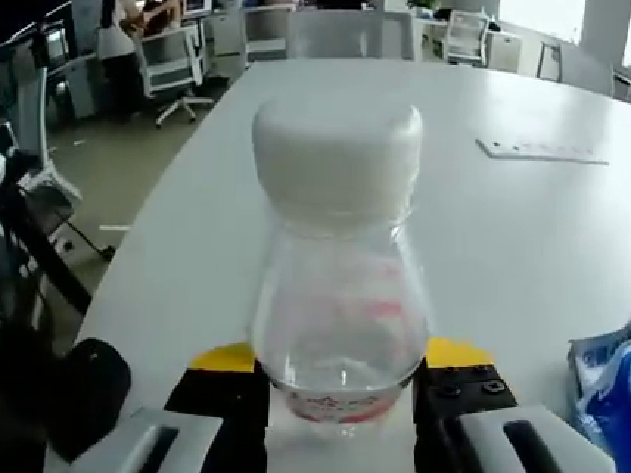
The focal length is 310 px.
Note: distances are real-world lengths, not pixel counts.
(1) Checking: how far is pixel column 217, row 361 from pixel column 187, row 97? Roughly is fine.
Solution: Straight line: 300cm.
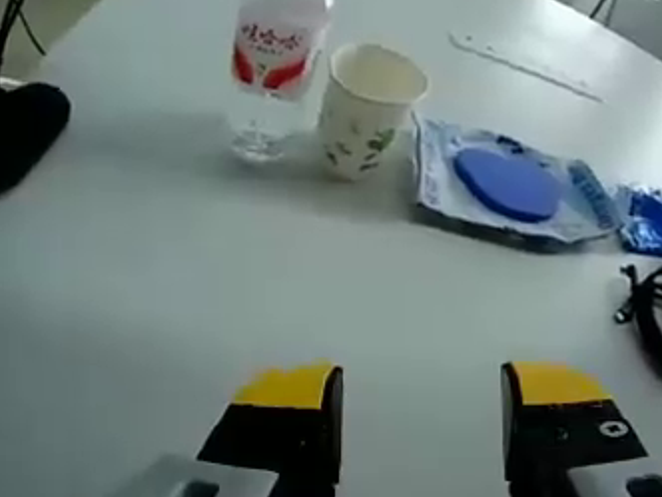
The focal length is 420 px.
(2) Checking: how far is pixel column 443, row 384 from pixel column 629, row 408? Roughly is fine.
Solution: Straight line: 16cm.
